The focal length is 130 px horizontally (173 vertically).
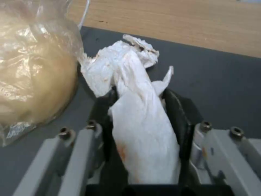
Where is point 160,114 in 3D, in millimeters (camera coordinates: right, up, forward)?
(23, -10, 104)

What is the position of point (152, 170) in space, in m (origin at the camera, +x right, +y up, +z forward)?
(0.014, -0.036, 0.087)

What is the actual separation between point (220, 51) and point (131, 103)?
165mm

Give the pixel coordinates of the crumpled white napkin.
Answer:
(135,108)

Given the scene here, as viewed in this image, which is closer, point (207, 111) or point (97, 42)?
point (207, 111)

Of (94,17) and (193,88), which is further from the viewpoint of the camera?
(94,17)

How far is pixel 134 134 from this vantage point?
0.10 metres

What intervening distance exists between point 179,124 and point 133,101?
0.120 ft

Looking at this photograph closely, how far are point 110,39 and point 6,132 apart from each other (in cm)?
14.1

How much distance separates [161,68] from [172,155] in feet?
0.29

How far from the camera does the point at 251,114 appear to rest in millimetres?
131

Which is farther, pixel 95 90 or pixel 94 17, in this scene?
pixel 94 17

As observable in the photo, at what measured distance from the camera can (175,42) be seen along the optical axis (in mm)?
201

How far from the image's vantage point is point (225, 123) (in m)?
0.12

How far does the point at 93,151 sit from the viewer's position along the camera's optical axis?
0.07 m

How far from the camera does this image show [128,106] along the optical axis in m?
0.10

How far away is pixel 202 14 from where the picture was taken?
272 mm

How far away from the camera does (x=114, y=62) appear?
5.52 inches

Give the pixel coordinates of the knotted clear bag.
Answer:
(30,81)
